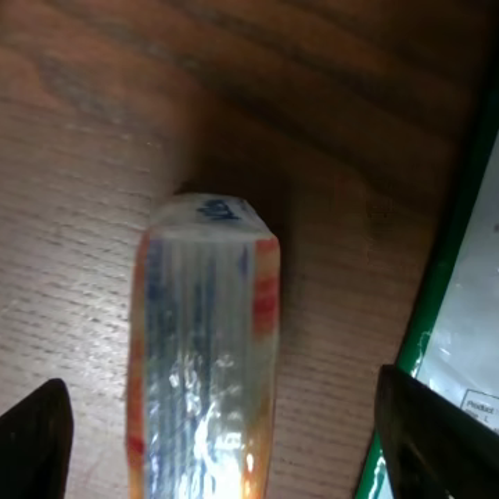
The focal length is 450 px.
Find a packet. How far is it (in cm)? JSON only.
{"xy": [208, 257], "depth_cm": 7.8}
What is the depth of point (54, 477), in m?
0.09
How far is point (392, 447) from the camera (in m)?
0.09
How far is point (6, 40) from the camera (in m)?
0.12
